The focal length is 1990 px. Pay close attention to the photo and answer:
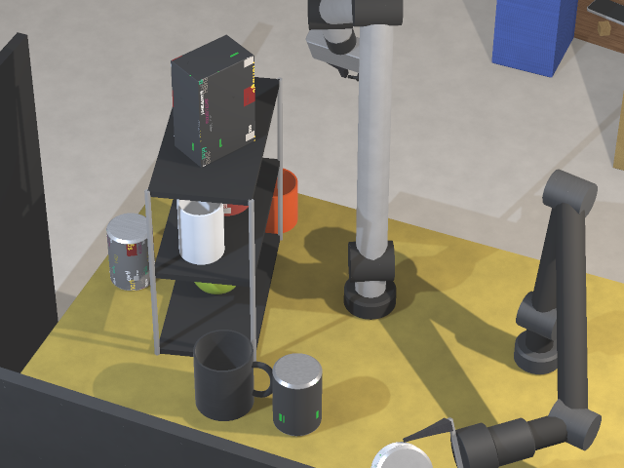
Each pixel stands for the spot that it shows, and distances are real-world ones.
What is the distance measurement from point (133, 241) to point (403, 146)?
1.531 metres

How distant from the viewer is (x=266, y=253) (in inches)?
129.50

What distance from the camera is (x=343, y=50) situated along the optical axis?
3255 millimetres

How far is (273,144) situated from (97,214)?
18.06 inches

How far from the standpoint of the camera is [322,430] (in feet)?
9.874

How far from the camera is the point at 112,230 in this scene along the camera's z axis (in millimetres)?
3180

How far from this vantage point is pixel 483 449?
2798 mm

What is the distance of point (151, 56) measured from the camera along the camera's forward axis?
4851 millimetres

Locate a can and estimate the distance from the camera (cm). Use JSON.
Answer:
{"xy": [129, 252], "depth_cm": 317.4}

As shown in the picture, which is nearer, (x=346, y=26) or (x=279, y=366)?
(x=279, y=366)

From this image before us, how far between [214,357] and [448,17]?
2.123m

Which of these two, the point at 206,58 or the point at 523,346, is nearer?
the point at 206,58

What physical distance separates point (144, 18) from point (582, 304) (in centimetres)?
231.9

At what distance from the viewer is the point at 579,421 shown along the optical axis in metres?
2.836

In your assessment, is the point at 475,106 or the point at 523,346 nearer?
the point at 523,346

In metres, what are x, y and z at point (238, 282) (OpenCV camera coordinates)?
(-0.111, 0.073, 3.005)

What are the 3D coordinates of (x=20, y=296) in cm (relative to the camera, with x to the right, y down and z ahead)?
(-54.4, 11.7, 372.2)

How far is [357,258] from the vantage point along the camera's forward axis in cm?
312.5
